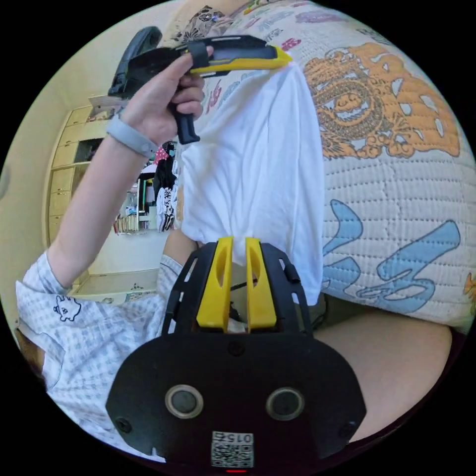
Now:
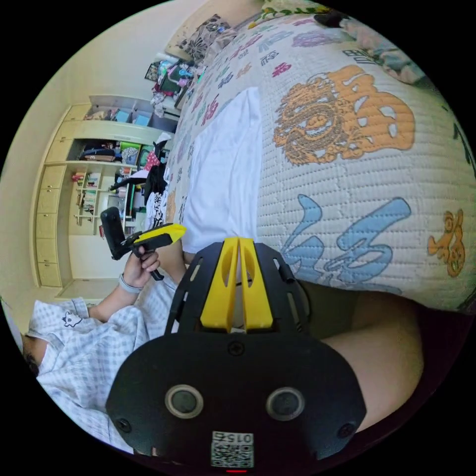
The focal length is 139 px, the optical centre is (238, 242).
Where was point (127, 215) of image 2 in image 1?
[140, 210]
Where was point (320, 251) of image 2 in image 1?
[355, 276]
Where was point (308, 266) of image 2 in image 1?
[338, 288]
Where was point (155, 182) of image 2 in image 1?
[163, 177]
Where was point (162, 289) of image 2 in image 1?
hidden
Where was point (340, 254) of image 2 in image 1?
[378, 284]
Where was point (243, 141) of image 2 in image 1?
[253, 126]
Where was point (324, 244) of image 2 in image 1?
[361, 269]
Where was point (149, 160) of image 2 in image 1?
[158, 154]
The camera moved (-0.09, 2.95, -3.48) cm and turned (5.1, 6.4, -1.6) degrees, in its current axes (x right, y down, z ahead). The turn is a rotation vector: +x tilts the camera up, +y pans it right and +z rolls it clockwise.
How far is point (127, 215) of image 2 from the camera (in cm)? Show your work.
Same point in image 1: (140, 210)
Lens distortion: too large to triangulate
Estimated depth ≈ 196.2 cm
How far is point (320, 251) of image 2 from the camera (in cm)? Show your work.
Same point in image 1: (355, 276)
Lens distortion: too large to triangulate
Estimated depth ≈ 13.1 cm
